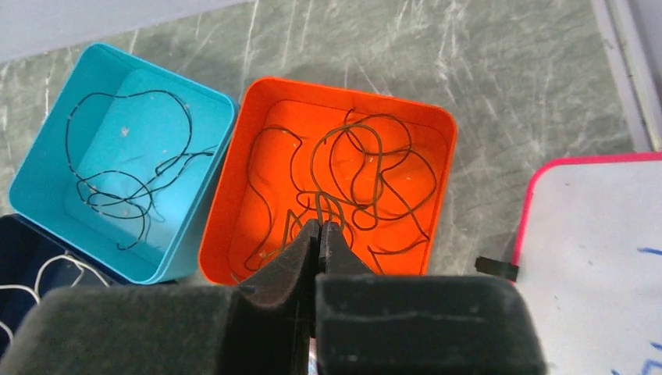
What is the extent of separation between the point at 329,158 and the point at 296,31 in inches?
5.74

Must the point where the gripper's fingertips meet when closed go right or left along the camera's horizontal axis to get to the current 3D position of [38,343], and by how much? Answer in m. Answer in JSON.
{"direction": "left", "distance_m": 0.021}

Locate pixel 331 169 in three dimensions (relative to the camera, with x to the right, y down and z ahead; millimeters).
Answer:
(-5, -16, 321)

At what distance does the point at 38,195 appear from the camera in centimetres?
34.5

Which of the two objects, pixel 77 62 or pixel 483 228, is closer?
pixel 483 228

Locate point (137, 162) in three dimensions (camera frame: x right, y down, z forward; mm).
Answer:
(-218, -26, 367)

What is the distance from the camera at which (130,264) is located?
0.32m

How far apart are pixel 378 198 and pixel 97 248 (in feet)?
0.89

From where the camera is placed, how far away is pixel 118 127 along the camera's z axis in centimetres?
37.7

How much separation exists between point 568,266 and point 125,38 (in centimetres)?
50.0

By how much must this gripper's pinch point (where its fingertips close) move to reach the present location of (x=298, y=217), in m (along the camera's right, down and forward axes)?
(-0.031, 0.012, 0.178)

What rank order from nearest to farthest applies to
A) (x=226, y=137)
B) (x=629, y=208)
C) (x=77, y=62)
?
(x=629, y=208) → (x=226, y=137) → (x=77, y=62)

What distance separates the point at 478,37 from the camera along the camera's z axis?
1.082 ft

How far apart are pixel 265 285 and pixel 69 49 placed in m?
0.49

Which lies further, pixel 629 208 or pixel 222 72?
pixel 222 72

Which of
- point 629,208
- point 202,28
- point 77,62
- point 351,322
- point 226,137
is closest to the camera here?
point 351,322

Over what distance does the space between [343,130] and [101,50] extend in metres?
0.26

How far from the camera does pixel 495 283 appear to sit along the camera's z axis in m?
0.03

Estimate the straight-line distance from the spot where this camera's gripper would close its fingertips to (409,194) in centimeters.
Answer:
18.2

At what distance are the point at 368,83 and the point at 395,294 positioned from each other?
1.080 ft

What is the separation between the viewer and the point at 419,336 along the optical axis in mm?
30

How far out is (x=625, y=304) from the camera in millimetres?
204

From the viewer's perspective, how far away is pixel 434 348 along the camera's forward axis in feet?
0.10

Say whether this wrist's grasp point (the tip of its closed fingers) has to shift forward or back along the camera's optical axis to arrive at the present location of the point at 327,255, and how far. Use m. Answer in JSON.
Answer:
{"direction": "back", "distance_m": 0.051}

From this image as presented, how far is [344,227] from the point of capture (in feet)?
1.05

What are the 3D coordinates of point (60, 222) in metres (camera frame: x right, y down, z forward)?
(-0.277, 0.036, 0.336)

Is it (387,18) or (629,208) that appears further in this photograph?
(387,18)
